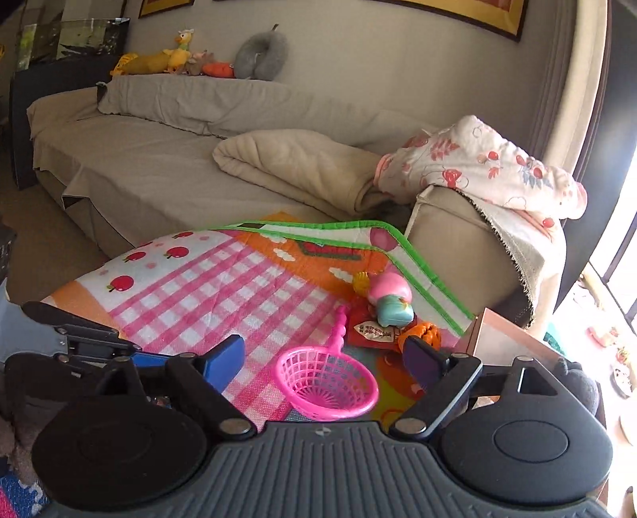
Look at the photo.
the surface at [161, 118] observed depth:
128.6 cm.
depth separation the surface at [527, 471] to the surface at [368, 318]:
27.0 cm.
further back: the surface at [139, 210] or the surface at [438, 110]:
The surface at [438, 110].
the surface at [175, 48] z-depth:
132.4 cm.
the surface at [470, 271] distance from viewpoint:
38.8 cm.
